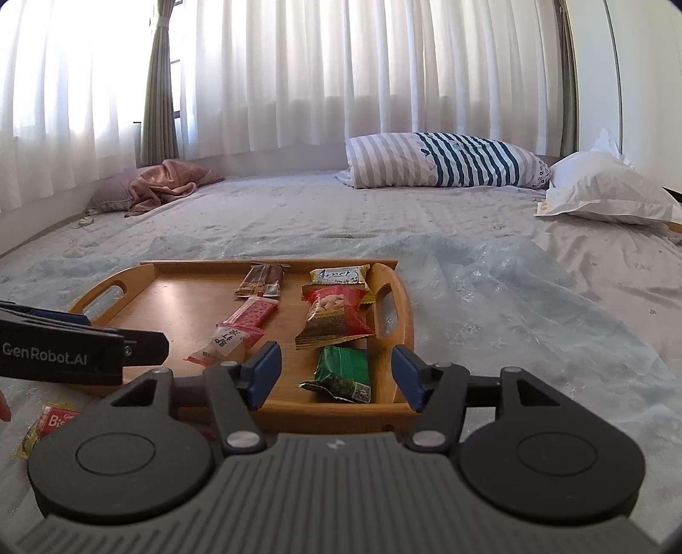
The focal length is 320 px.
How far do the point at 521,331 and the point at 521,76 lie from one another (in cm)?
167.8

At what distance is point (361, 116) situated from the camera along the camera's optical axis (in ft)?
4.79

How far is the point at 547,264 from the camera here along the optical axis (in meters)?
0.33

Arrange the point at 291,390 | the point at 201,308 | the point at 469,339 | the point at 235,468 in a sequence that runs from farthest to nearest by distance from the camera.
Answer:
the point at 201,308
the point at 469,339
the point at 291,390
the point at 235,468

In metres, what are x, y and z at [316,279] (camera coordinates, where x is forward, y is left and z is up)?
(0.336, 0.024, -0.008)

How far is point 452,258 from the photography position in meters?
0.41

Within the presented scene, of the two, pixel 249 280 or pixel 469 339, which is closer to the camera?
pixel 469 339

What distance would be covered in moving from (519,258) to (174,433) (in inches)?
15.32

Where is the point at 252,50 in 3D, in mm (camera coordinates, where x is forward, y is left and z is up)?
(1332, 451, 1163)

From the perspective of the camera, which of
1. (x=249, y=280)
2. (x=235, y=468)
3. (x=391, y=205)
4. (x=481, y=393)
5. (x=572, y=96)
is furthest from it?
(x=572, y=96)

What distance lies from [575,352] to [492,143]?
1.26m

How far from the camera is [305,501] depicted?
40 millimetres

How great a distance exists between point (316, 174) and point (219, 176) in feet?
1.77

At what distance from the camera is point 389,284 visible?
1.046 feet

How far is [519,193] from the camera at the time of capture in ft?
3.21

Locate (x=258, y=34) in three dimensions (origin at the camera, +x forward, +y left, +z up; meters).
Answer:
(1.306, 0.427, 1.261)

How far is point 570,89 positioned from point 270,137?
168.1cm

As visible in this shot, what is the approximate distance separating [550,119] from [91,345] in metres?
1.97

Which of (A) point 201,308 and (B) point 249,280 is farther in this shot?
(B) point 249,280

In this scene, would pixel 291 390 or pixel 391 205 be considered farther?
pixel 391 205

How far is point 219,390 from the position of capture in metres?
0.08

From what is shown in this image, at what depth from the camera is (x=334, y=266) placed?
394 mm

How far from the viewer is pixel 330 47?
52.20 inches
